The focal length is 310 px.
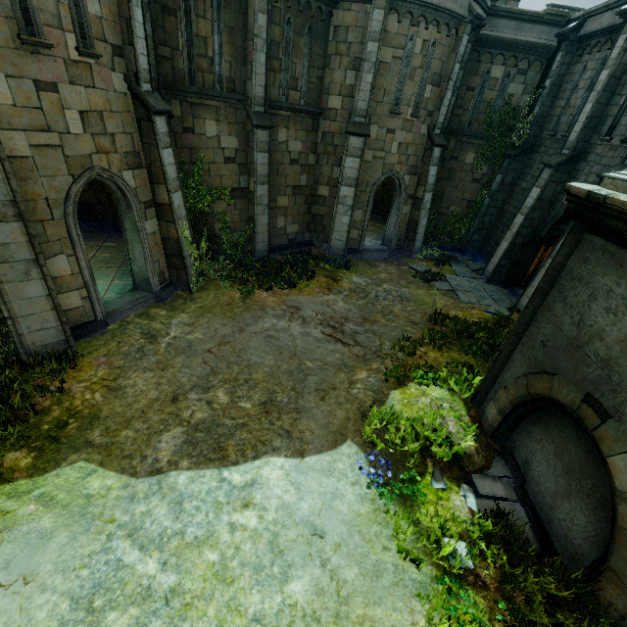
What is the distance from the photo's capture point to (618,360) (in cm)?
436

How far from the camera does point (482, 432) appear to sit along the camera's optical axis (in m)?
7.02

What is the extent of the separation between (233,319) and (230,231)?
4835mm

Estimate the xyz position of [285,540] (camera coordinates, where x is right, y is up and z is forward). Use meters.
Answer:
(-0.41, -3.37, 4.65)

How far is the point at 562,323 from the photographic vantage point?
17.7 feet

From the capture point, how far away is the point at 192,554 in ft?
14.3

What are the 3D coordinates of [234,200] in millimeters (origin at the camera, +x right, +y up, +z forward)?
(-3060, 4390, 12164)

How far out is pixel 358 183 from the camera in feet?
45.5

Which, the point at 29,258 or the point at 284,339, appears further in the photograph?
the point at 284,339

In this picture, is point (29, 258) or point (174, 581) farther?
point (29, 258)

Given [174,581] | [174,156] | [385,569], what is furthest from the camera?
[174,156]

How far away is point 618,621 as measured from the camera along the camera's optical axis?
154 inches

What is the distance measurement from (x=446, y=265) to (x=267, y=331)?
10.9 m

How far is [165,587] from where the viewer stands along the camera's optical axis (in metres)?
4.00

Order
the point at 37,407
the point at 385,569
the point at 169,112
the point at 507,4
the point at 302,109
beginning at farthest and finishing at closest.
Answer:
the point at 507,4
the point at 302,109
the point at 169,112
the point at 37,407
the point at 385,569

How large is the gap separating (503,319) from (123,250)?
1486cm

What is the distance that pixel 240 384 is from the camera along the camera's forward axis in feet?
24.8

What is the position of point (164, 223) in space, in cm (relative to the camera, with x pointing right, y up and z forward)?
(-464, 278, 973)

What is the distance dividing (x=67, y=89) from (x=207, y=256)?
20.6 feet

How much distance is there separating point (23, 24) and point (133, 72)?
2.30m

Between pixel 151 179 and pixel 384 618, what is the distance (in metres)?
10.8

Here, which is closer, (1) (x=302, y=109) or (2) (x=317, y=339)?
(2) (x=317, y=339)

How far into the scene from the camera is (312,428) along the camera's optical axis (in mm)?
6637
